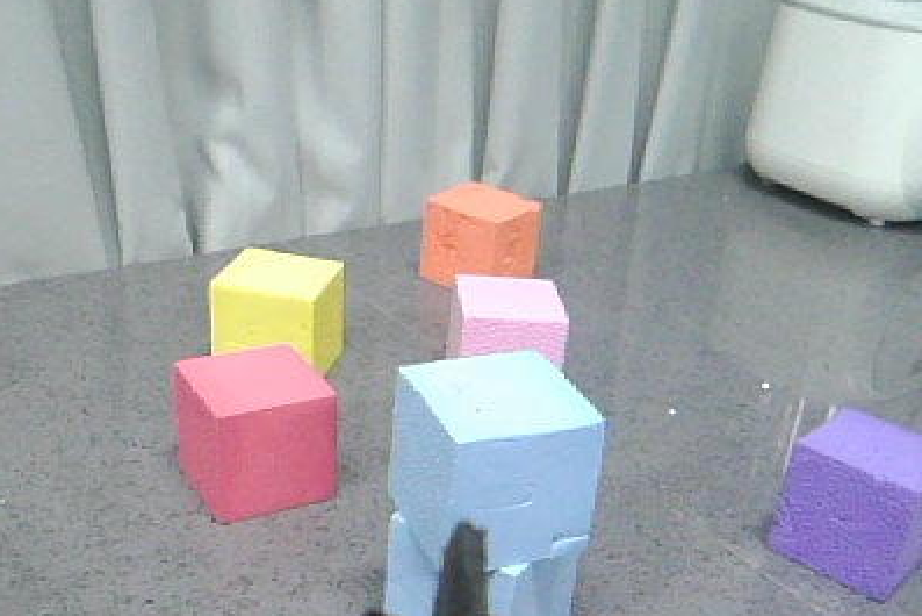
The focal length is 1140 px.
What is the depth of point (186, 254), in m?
0.831
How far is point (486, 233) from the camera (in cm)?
77.7
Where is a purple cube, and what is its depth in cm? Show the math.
Location: (869, 484)
Edge pixels: (833, 578), (892, 424)
Span in pixels = sqrt((892 - 833)^2 + (578 - 424)^2) = 165 px
Real span: about 8.0 cm
Distance from the camera = focal length * real span / span in pixels = 1140 * 8.0 / 165 = 55.3 cm
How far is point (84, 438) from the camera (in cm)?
60.1
